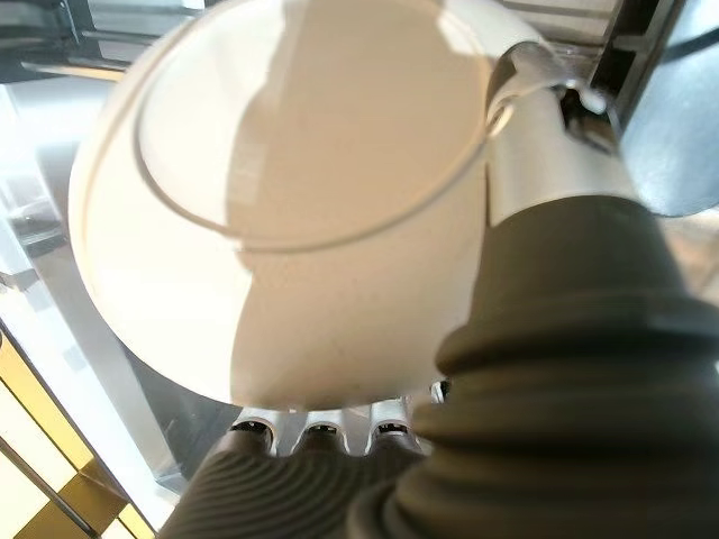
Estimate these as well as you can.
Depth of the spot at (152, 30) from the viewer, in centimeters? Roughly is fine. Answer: around 23 cm
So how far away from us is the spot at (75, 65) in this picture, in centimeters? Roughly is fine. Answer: around 23 cm
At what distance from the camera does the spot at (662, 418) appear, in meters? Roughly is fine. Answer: around 0.04 m
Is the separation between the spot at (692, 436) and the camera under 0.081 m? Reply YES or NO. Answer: YES
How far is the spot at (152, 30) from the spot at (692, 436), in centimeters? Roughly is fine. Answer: around 32 cm
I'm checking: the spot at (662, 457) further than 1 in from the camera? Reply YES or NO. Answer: YES
